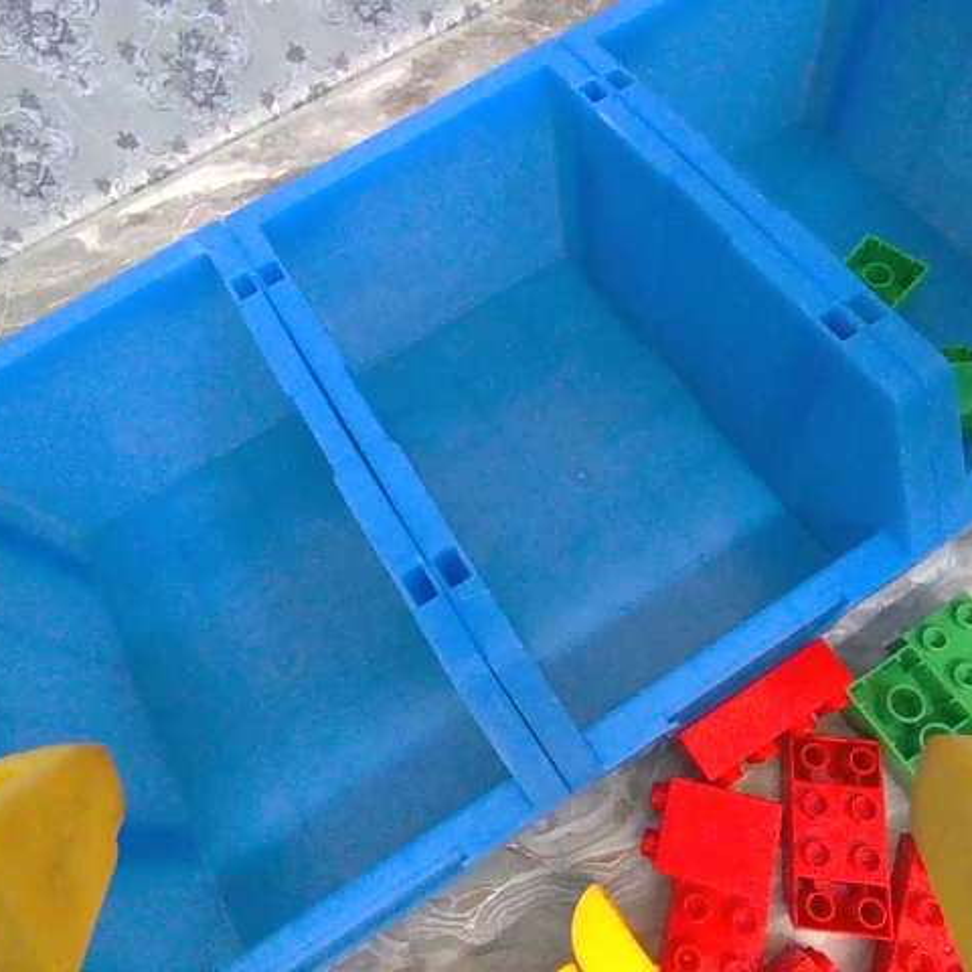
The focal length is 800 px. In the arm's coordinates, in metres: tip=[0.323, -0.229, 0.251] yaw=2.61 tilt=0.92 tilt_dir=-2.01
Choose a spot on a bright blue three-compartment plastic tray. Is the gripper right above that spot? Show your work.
Bright blue three-compartment plastic tray: at (412, 495)
Going straight down, the gripper lands at: (589, 858)
Offset right in the image: about -0.044 m
Offset up in the image: about 0.097 m
Image right, in the arm's axes = (cos(yaw), sin(yaw)) = (cos(2.61), sin(2.61)) = (-0.862, 0.507)
Image up, in the arm's axes = (-sin(yaw), cos(yaw)) = (-0.507, -0.862)
Move = offset right * image right + offset up * image up = -0.044 * (-0.862, 0.507) + 0.097 * (-0.507, -0.862) = (-0.011, -0.106) m
Target = tip + move = (0.323, -0.229) + (-0.011, -0.106) = (0.312, -0.335) m
Distance to move = sqrt((-0.011)^2 + (-0.106)^2) = 0.107 m
Lined up (within 0.02 m)? 0.107 >= 0.02, so no
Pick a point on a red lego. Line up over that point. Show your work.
Red lego: at (806, 687)
Going straight down, the gripper lands at: (589, 858)
Offset right in the image: about 0.082 m
Offset up in the image: about 0.054 m
Image right, in the arm's axes = (cos(yaw), sin(yaw)) = (cos(2.61), sin(2.61)) = (-0.862, 0.507)
Image up, in the arm's axes = (-sin(yaw), cos(yaw)) = (-0.507, -0.862)
Move = offset right * image right + offset up * image up = 0.082 * (-0.862, 0.507) + 0.054 * (-0.507, -0.862) = (-0.098, -0.005) m
Target = tip + move = (0.323, -0.229) + (-0.098, -0.005) = (0.225, -0.234) m
Distance to move = sqrt((-0.098)^2 + (-0.005)^2) = 0.098 m
Already lined up (within 0.02 m)? 0.098 >= 0.02, so no
